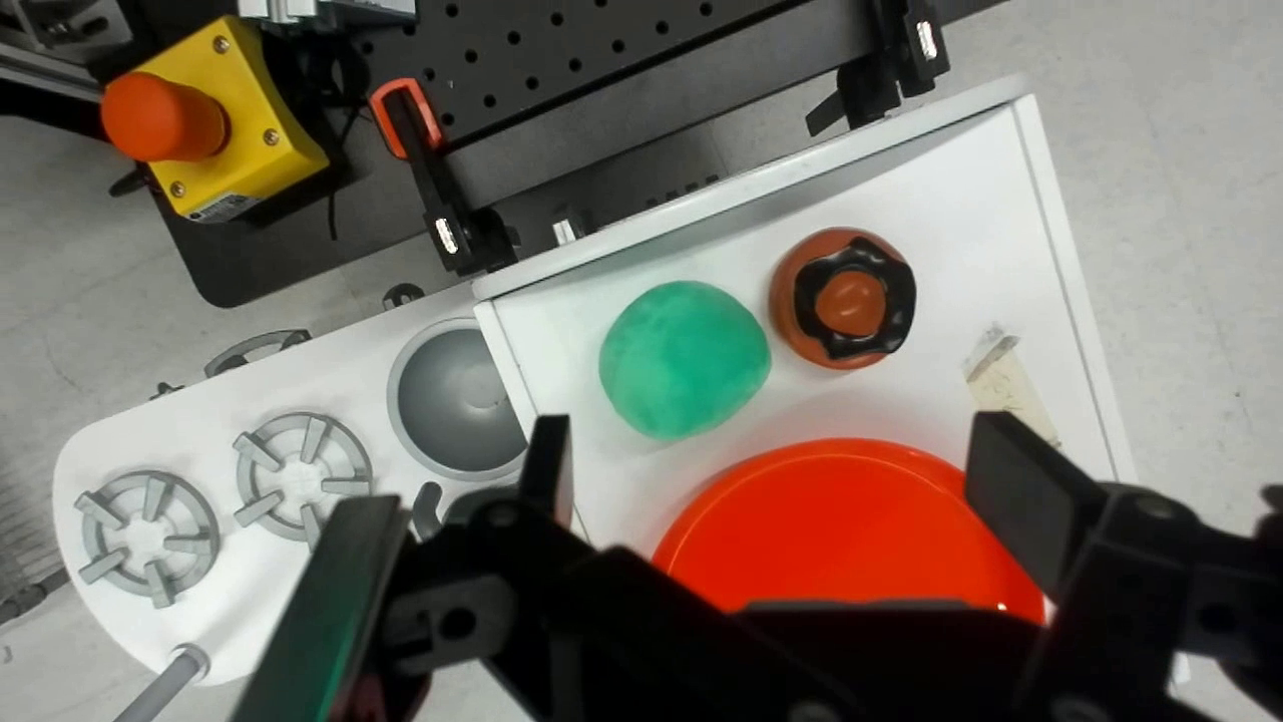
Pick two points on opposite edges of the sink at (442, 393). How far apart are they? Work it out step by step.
True size ≈ 15.7 cm
Edges: (418, 334), (478, 480)
Size in pixels = √((478 − 418)² + (480 − 334)²) = 158 px
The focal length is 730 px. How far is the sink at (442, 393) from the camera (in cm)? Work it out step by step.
Depth = focal length × true size ÷ size in pixels = 730 × 15.7 ÷ 158 = 72.5 cm
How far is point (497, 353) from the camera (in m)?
0.330
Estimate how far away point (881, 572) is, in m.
0.342
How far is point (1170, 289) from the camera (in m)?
1.161
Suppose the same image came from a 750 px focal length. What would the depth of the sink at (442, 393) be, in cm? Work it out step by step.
Depth = focal length × true size ÷ size in pixels = 750 × 15.7 ÷ 158 = 74.5 cm
